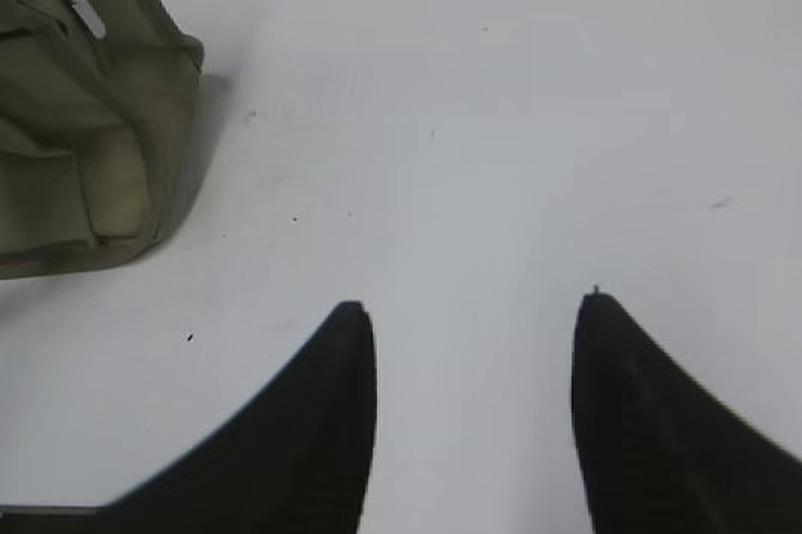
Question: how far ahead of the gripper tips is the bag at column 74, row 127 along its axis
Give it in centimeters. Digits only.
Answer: 25.2

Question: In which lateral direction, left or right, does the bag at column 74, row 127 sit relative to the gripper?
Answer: left

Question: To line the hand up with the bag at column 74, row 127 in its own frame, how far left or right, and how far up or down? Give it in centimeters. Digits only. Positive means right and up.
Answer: -19.2, -4.2

